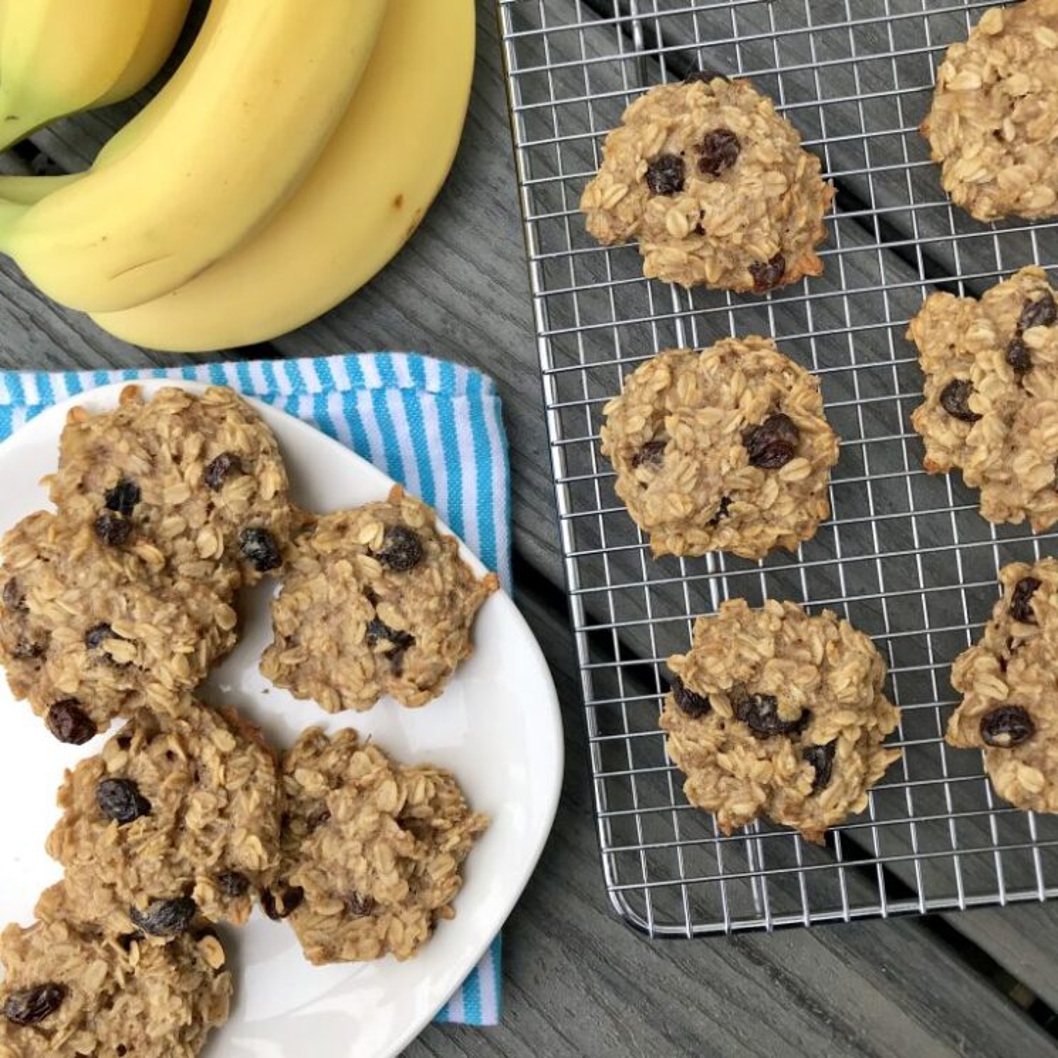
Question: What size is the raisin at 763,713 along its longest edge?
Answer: 2.0 cm.

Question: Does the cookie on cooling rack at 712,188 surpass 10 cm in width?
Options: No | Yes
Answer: No

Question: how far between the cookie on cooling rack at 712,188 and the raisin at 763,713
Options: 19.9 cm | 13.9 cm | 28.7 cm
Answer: 13.9 cm

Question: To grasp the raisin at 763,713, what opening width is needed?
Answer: 1.1 cm.

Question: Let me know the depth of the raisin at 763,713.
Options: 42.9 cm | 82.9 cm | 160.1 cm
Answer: 42.9 cm

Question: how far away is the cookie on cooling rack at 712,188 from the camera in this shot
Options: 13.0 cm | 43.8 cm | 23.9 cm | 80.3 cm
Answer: 43.8 cm

